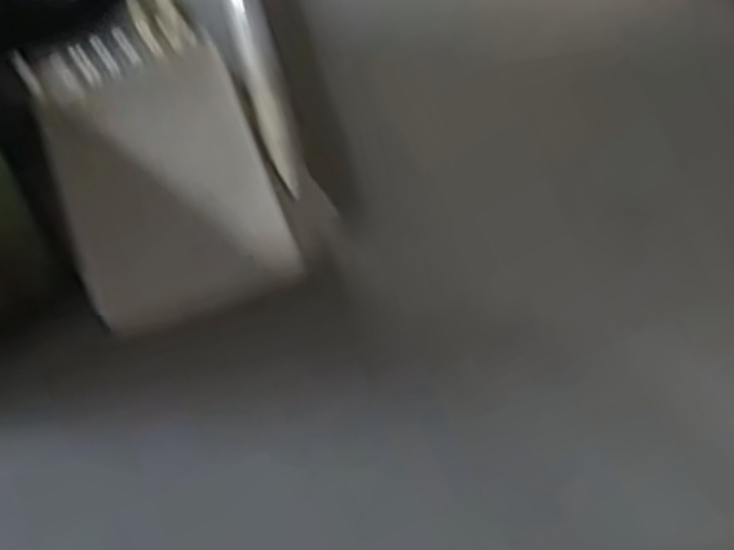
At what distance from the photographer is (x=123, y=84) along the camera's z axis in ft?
1.378

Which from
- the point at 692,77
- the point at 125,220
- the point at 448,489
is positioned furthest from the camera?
the point at 692,77

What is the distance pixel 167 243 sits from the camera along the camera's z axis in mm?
384

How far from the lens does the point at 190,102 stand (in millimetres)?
415

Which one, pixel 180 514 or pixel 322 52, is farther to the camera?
pixel 322 52

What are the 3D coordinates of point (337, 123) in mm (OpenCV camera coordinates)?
(-11, -54, 421)

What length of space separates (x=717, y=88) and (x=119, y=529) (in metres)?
0.262

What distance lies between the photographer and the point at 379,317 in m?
0.380

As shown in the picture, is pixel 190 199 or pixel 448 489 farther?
pixel 190 199

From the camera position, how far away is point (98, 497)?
1.126 feet

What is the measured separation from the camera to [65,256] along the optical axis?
0.375 metres

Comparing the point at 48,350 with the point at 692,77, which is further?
the point at 692,77

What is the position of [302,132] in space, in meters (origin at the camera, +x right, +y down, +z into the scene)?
(-0.022, -0.050, 0.414)

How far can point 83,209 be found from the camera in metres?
0.388

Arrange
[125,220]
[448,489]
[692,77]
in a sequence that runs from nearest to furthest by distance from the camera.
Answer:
[448,489], [125,220], [692,77]

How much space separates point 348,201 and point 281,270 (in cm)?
3.7

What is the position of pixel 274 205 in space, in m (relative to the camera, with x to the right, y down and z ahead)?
(-0.031, -0.023, 0.396)

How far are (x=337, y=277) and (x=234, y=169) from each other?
53 millimetres

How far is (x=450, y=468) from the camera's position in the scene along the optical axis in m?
0.344

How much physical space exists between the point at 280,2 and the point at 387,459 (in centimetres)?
19.3

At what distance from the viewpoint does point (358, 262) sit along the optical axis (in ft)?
1.284

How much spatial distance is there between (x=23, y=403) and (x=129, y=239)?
0.064 m
